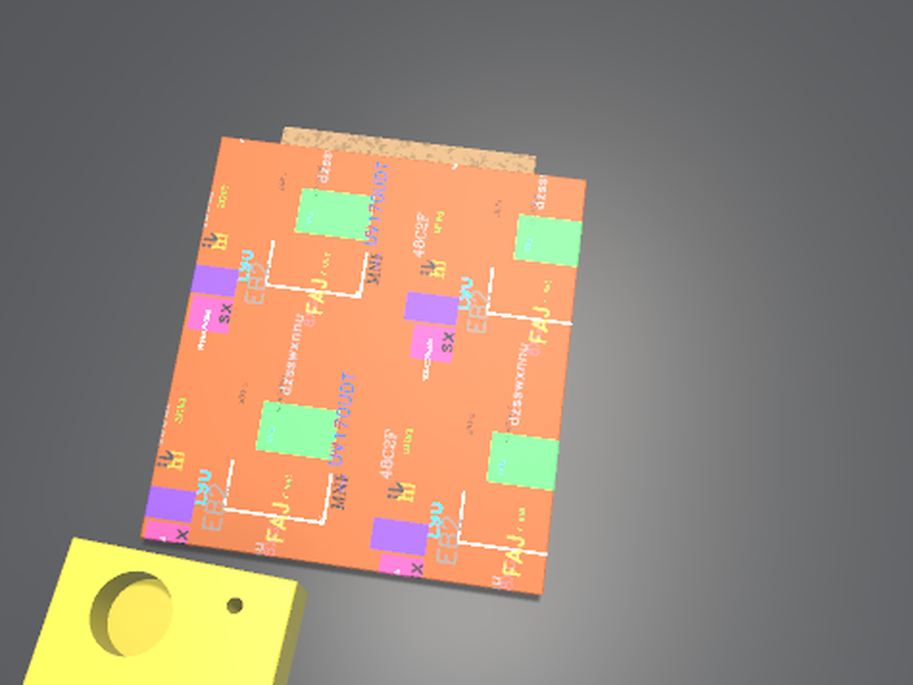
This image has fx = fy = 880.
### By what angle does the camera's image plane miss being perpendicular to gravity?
24 degrees

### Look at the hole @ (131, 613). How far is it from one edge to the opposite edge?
2.9cm

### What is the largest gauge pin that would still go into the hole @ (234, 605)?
0.6cm

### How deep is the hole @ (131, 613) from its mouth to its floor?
1.9cm

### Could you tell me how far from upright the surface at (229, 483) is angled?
80 degrees

